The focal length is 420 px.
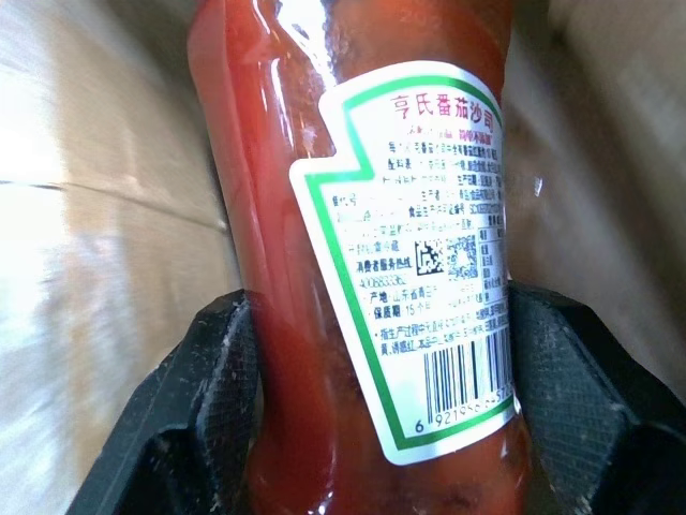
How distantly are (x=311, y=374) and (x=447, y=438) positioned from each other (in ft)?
0.089

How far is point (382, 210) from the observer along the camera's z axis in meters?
0.071

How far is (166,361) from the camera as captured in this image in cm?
7.0

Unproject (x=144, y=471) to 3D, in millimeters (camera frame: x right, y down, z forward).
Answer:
(-26, 29, 57)

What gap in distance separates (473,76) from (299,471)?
0.270 feet

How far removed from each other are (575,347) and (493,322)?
0.048ft

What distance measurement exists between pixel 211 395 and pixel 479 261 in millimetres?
52

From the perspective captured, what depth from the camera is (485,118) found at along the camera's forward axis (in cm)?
8.1

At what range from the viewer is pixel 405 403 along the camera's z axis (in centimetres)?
7.4

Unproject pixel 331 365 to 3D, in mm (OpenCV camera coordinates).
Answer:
(-1, 19, 75)

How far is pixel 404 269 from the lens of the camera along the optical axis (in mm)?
72

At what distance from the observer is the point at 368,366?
73 mm

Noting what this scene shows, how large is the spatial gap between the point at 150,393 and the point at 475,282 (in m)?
0.058

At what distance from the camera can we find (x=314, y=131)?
72 millimetres

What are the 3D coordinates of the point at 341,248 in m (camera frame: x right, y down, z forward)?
(0.001, -0.002, 0.072)

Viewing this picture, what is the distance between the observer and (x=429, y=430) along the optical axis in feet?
0.246

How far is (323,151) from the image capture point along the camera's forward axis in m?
0.072
